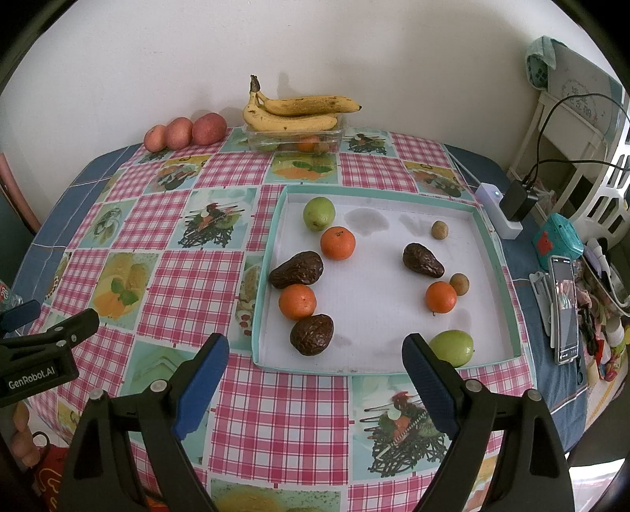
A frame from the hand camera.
Which way, left or right in the image, would the dark avocado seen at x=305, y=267 be shoved if the green fruit seen at x=451, y=345 were pushed straight into it?
left
If the camera image is displayed rotated a half-turn, which side, left or right, would the green fruit seen at x=451, y=345 be on relative to the dark avocado?
left
If the items were listed from top to bottom as they appear in the image, would the dark avocado come after the green fruit seen at x=451, y=345?
no
If a banner gradually covered the image from the top down, which of the dark avocado or the green fruit seen at x=451, y=345 would be hidden first?
the dark avocado
